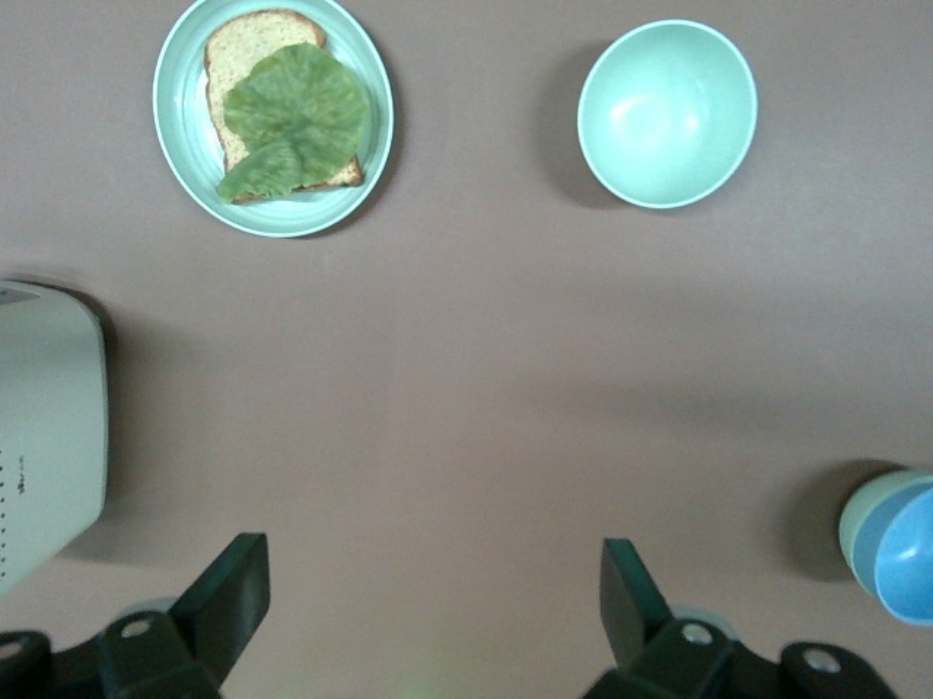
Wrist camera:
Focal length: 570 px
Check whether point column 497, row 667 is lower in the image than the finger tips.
yes
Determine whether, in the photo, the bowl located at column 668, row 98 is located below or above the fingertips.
above
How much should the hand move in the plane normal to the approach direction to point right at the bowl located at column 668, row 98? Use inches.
right: 6.8 inches, then up: 9.8 inches
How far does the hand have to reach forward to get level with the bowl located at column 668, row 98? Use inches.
12.8 inches
